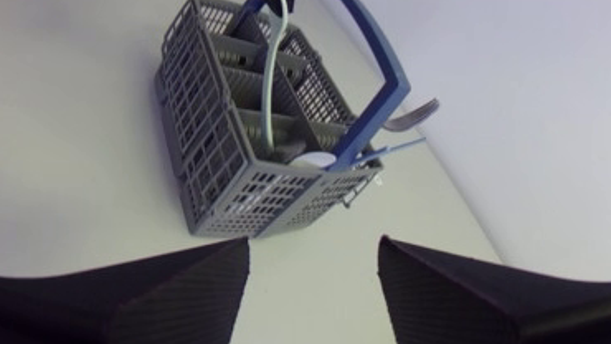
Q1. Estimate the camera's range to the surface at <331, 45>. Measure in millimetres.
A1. 803

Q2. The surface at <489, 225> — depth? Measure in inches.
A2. 27.8

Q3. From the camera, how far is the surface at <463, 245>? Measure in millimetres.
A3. 606

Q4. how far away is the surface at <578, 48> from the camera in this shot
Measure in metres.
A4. 0.548

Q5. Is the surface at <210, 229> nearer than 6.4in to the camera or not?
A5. nope

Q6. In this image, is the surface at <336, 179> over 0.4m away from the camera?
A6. nope

